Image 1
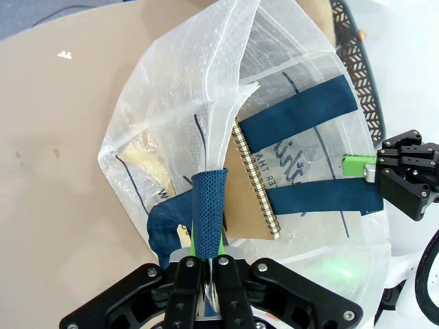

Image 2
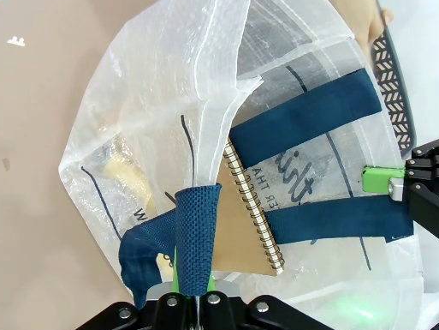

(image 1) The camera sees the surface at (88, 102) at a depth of 29.8 cm.
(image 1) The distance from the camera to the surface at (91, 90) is 29.9 cm.
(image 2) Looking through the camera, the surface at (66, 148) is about 29.4 cm away.
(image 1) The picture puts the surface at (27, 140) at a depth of 25.9 cm.
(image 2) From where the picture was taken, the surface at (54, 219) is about 29.3 cm away.
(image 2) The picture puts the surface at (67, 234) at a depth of 30.0 cm.
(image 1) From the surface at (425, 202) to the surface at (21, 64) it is 48.5 cm.
